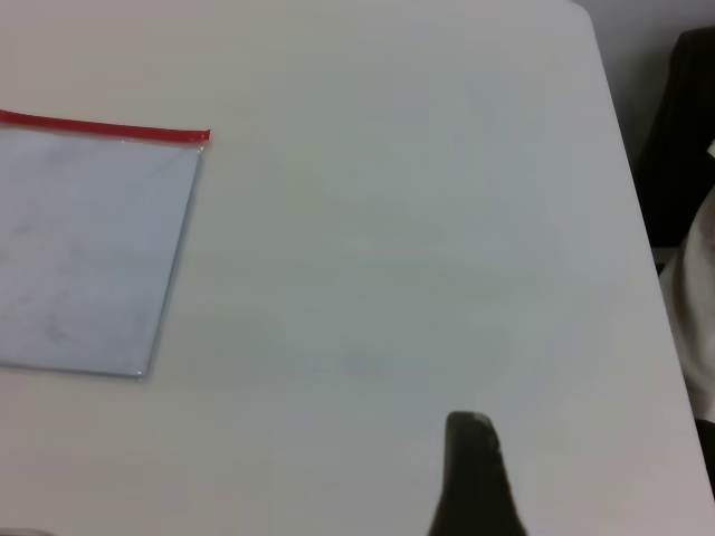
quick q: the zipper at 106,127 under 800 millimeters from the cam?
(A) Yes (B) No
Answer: A
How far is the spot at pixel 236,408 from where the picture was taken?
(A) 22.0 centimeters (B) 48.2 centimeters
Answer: B
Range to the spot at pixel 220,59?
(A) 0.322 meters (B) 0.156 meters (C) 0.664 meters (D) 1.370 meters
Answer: C
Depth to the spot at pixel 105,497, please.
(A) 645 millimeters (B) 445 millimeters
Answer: B
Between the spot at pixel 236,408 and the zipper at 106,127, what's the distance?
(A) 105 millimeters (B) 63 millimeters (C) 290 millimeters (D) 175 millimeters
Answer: C
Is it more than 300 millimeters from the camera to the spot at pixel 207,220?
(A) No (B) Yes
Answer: B
